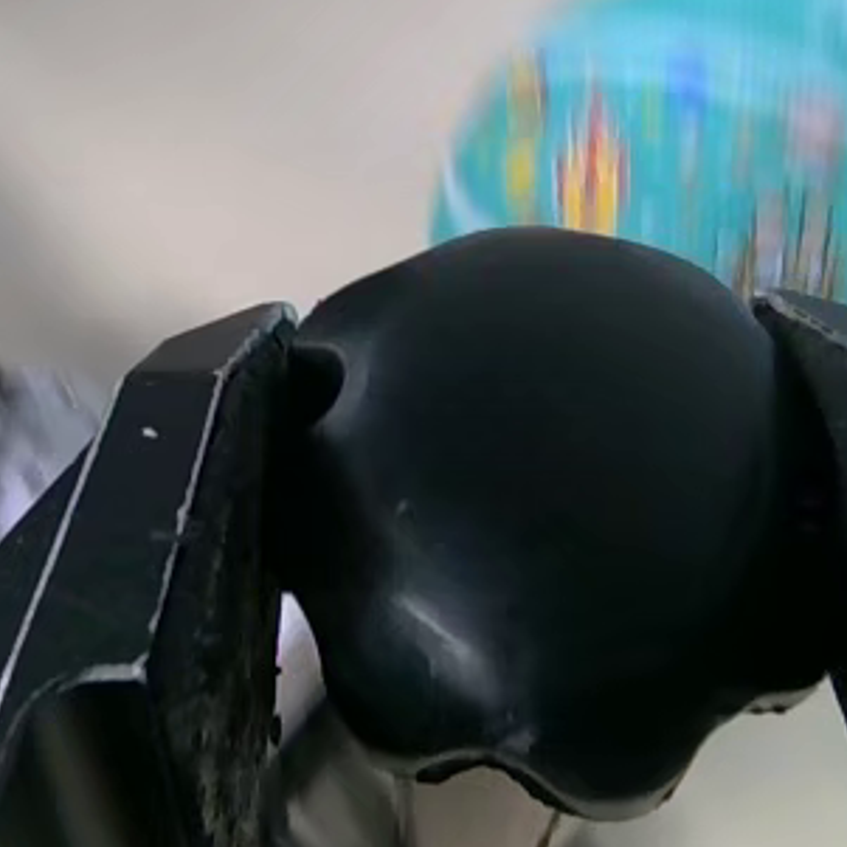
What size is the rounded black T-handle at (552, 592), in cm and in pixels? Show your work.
Physical size ≈ 4.8 cm
Edges: (484, 234), (596, 817)
Size in the image = √((596 - 484)² + (817 - 234)²) = 594 px
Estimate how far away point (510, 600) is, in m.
0.072
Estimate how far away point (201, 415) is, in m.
0.073
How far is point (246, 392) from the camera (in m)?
0.080
